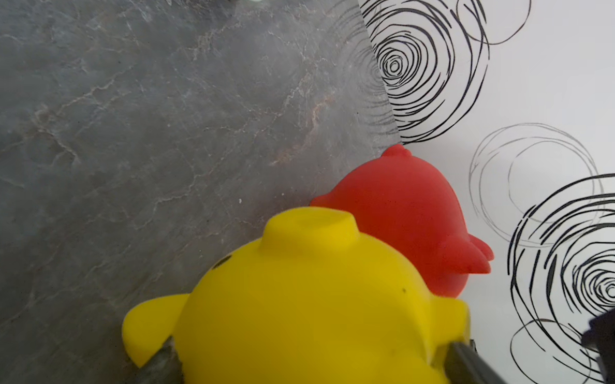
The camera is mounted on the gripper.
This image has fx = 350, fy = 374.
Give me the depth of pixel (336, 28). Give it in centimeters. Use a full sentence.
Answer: The z-distance from the camera to pixel (336, 28) is 46.1 cm.
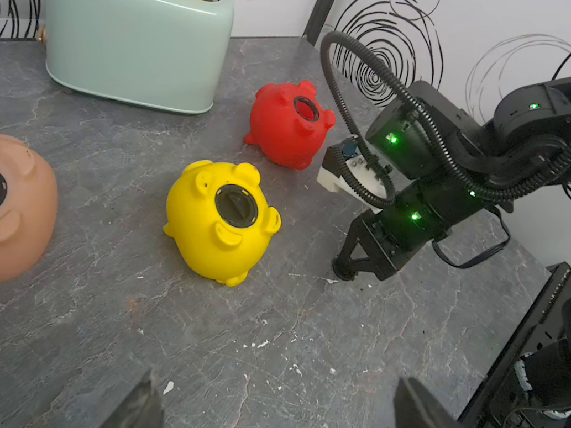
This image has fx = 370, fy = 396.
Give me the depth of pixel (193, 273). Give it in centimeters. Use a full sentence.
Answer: The z-distance from the camera to pixel (193, 273) is 40.7 cm.
